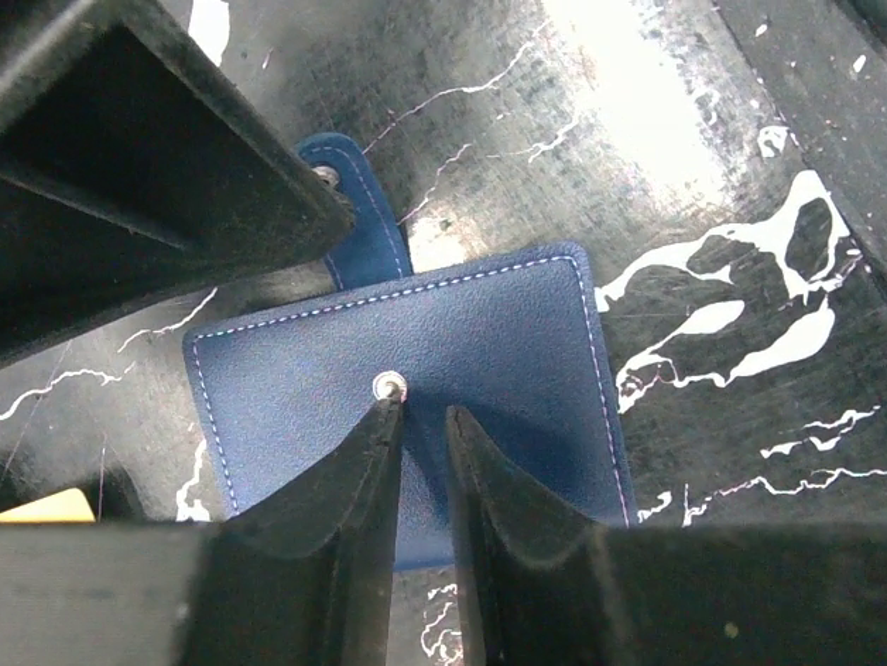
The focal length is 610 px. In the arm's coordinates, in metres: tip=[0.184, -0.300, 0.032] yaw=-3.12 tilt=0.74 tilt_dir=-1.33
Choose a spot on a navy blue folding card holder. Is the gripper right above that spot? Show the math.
Navy blue folding card holder: pixel (483, 328)
Where the gripper would land: (428, 405)
Error right in the image ≈ 0.014 m
Error up in the image ≈ 0.021 m
Image right, in the arm's axes = (cos(yaw), sin(yaw)) = (cos(-3.12), sin(-3.12)) = (-1.000, -0.022)
Image up, in the arm's axes = (-sin(yaw), cos(yaw)) = (0.022, -1.000)
Move = error right × image right + error up × image up = 0.014 × (-1.000, -0.022) + 0.021 × (0.022, -1.000) = (-0.014, -0.021) m
Target = tip + move = (0.184, -0.300) + (-0.014, -0.021) = (0.170, -0.321) m
Length of the move = √((-0.014)² + (-0.021)²) = 0.025 m
Lined up (within 0.02 m)? 0.025 ≥ 0.02, so no
